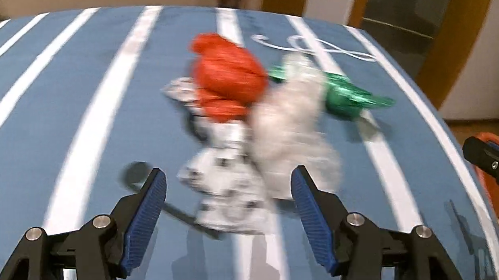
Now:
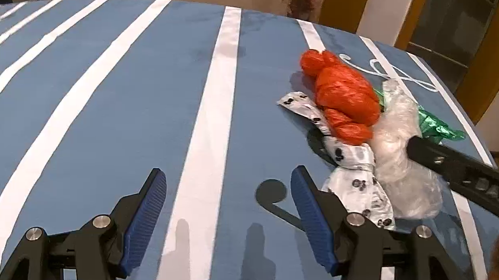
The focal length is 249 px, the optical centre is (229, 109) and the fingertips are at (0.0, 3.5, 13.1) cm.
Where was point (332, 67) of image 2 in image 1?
[209, 47]
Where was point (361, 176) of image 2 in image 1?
[224, 154]
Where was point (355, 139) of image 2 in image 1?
[220, 117]
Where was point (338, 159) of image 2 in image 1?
[204, 138]
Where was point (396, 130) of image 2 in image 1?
[281, 102]
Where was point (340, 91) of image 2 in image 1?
[208, 70]
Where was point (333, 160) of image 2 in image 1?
[201, 140]
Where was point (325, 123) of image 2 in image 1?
[201, 104]
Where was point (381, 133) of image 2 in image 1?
[262, 108]
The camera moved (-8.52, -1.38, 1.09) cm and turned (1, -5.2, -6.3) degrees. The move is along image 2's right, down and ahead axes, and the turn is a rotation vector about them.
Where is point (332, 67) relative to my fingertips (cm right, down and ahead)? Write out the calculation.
Same point in image 1: (209, 47)
Lens distortion: small
With the camera's turn undone = (209, 47) rotated by (-1, 5.2, 6.3) degrees = (238, 51)
Parallax in x = 238 − 332 = -94 px
Pixels from centre = 238 − 229 = 9 px
Depth = (focal length × move right − pixels from centre × move ahead) / parallax = (249 × (-8.52) − 9 × 1.09) / (-94) = (-2121.48 − 9.81) / (-94) = -2131.29 / (-94) = 22.7 cm
Right of the camera ≈ 10.0 cm
Down from the camera ≈ -4.1 cm
Offset = (right, down, depth) − fingertips = (10.0, -4.1, 22.7) − (0.0, 3.5, 13.1) = (10.0, -7.6, 9.6) cm
If I closed now, would that point be between the fingertips? no
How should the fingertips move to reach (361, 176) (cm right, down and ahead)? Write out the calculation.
Same point in image 1: (224, 154)
Lens distortion: too large to triangulate
Depth by eye ≈ 15.7 cm
Right of the camera ≈ 9.5 cm
Down from the camera ≈ 4.9 cm
Offset = (right, down, depth) − fingertips = (9.5, 4.9, 15.7) − (0.0, 3.5, 13.1) = (9.5, 1.4, 2.6) cm
If I closed now, would that point be between the fingertips? no
